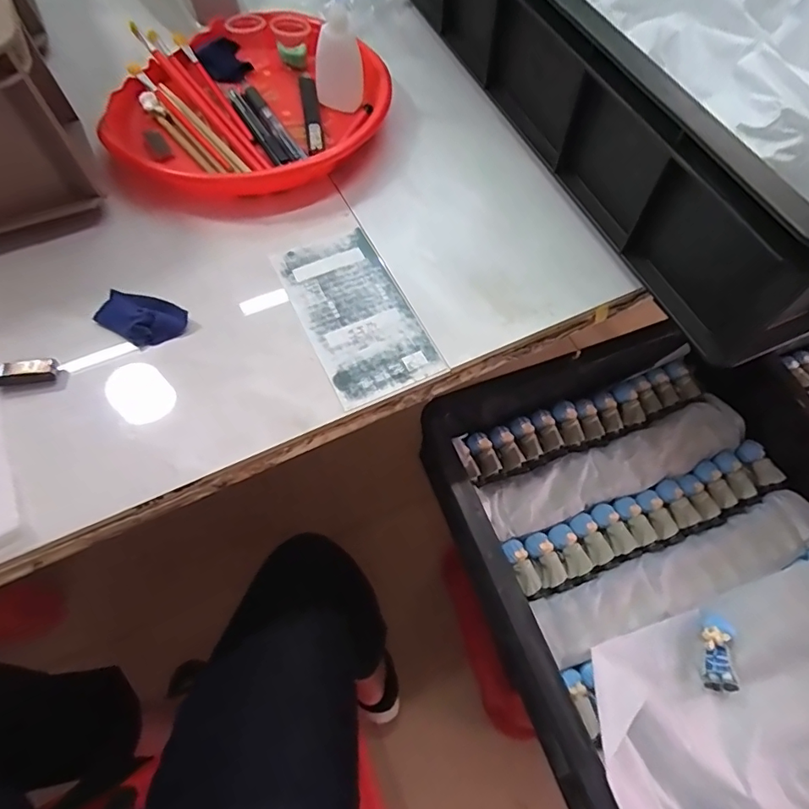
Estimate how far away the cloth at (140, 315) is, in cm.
35.4
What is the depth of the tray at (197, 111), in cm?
44.7
